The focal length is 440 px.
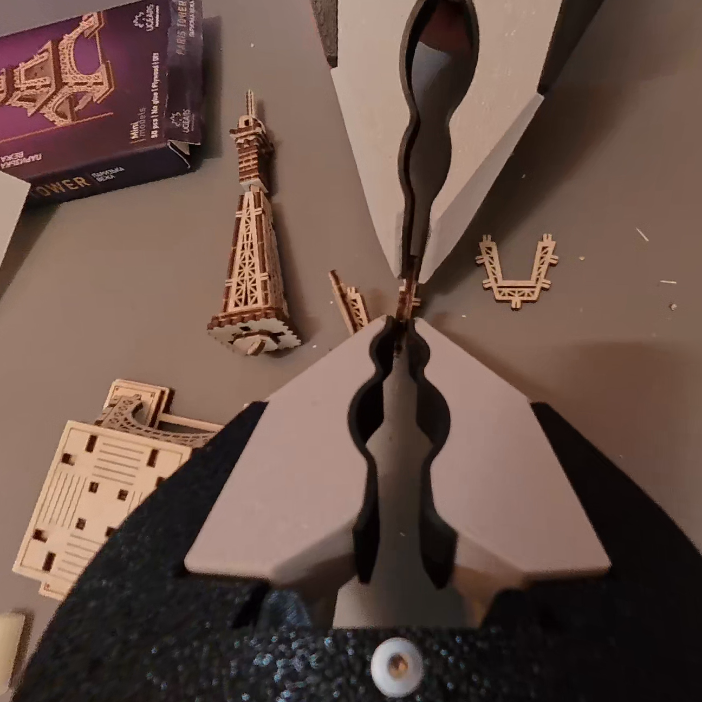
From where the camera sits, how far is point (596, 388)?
147 mm

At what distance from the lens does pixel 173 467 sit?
13.7 centimetres

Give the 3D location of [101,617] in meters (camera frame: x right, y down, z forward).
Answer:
(-0.033, 0.036, 0.061)

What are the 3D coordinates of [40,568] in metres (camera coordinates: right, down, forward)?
(-0.091, 0.066, 0.140)

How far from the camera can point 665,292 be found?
0.492 ft

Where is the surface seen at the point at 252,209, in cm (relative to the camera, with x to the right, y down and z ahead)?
(-3.9, -5.7, 18.8)

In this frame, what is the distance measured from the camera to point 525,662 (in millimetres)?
47

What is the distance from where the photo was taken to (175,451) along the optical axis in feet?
0.456

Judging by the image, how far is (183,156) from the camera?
0.211 metres

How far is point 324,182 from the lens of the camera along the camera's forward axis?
0.201m

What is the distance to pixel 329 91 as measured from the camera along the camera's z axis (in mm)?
215

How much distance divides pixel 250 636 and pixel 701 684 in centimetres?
5.5

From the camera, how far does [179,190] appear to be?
219 millimetres
